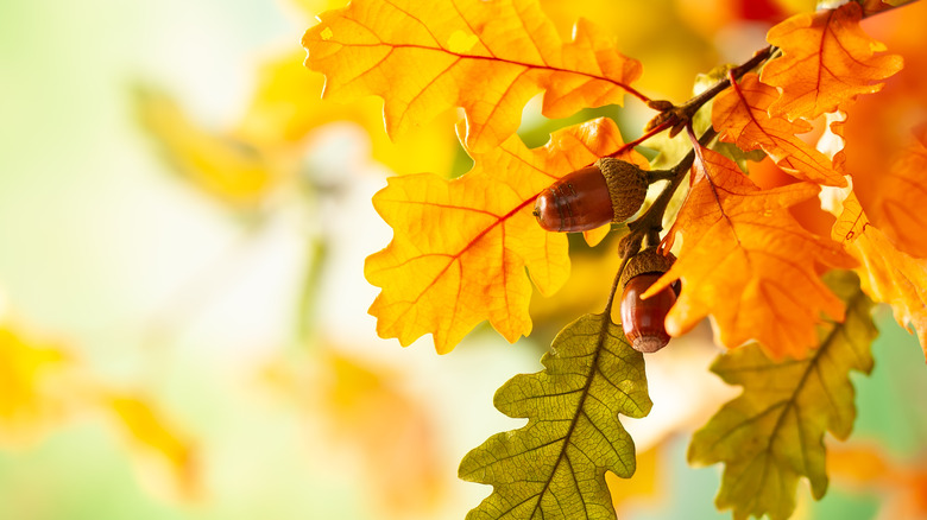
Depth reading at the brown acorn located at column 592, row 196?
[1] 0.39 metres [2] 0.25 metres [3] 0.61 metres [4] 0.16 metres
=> 2
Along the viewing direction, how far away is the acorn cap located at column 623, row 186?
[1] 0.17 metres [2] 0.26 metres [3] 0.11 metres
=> 2
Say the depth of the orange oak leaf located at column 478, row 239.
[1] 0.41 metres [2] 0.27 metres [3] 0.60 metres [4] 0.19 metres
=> 2
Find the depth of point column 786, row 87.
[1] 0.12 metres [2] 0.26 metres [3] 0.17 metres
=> 2
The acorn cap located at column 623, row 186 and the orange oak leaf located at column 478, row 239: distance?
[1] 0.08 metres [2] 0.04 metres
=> 2
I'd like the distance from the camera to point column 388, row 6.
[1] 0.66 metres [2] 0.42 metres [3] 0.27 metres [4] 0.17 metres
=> 3
